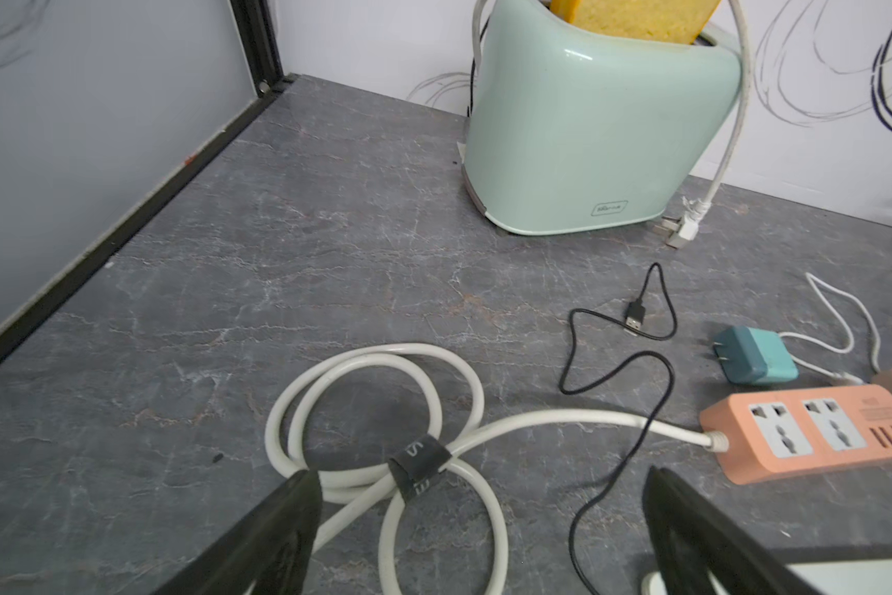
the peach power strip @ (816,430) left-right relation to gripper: right
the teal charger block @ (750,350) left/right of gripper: right
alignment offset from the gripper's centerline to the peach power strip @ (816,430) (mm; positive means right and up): 234, -103
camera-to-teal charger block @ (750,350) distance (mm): 278
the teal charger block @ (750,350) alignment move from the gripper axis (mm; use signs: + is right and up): 217, -80
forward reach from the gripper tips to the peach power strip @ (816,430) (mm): 110
